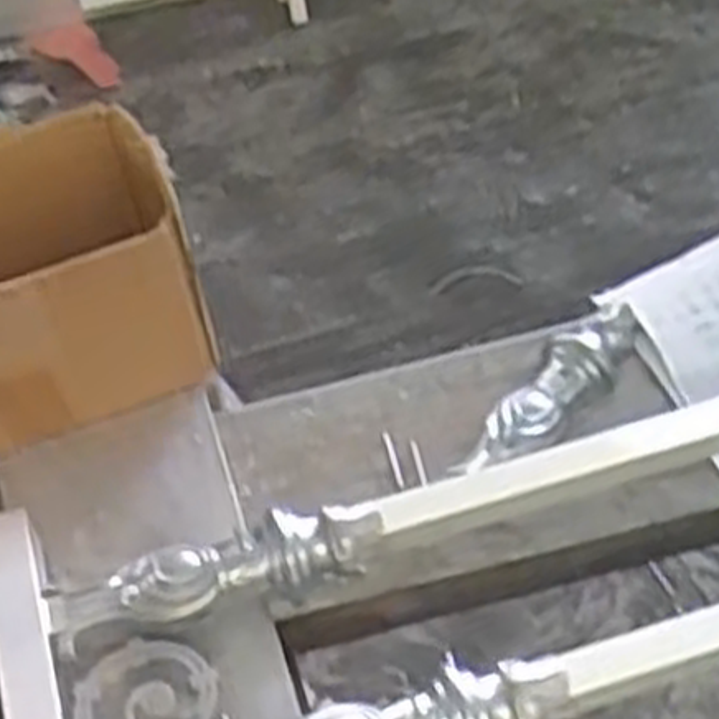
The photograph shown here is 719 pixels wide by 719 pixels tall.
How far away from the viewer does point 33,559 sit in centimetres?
80.3

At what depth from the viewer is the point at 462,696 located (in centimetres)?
69.4

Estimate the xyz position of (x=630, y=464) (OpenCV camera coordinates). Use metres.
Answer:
(0.166, 0.065, 0.789)

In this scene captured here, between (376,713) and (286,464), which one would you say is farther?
(286,464)

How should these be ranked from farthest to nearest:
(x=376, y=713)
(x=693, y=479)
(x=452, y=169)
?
(x=452, y=169), (x=693, y=479), (x=376, y=713)

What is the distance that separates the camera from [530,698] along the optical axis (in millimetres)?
692

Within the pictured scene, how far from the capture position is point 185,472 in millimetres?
859

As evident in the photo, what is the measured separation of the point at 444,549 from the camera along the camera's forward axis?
0.847m

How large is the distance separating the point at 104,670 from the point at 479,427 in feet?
1.035

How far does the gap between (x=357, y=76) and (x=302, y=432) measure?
4.451ft

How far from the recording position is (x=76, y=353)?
82.1cm

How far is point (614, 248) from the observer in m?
1.853

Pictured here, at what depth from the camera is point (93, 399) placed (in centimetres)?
86.0

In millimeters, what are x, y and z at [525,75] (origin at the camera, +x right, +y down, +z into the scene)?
(280, -478, 2203)

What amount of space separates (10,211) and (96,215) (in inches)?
2.14

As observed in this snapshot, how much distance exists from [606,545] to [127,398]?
0.339 metres

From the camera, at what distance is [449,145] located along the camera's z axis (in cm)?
202.9

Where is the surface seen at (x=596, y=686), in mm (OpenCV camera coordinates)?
(129, 179, 696)

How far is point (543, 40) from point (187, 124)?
2.038 feet

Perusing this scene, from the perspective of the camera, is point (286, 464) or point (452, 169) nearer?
point (286, 464)

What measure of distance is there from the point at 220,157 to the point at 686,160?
28.86 inches

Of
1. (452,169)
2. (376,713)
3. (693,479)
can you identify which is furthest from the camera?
(452,169)
